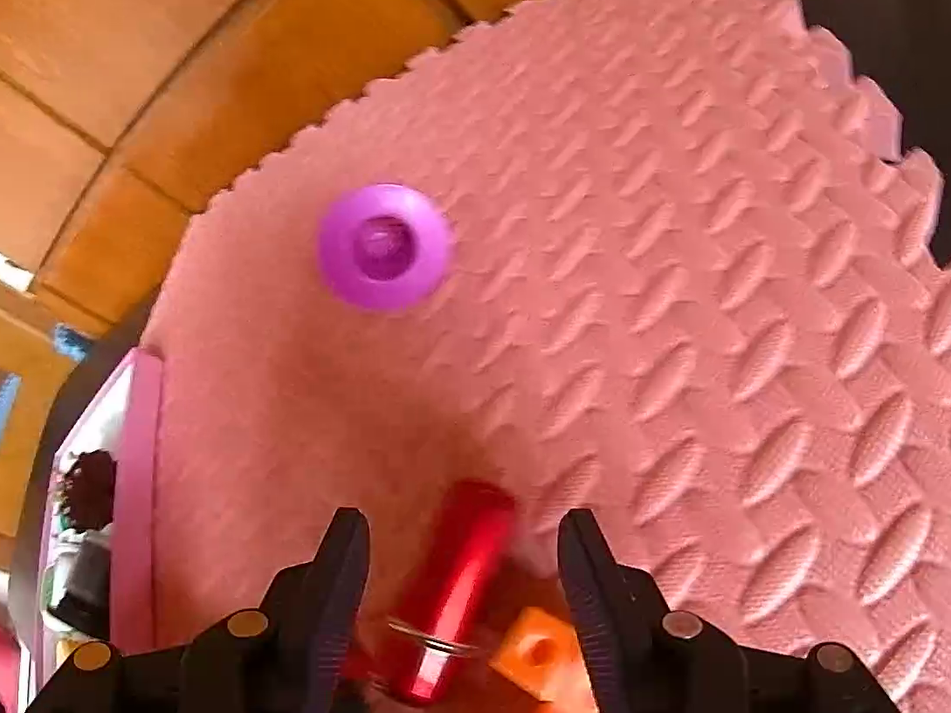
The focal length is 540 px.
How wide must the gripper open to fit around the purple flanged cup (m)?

0.058

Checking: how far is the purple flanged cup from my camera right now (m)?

0.230

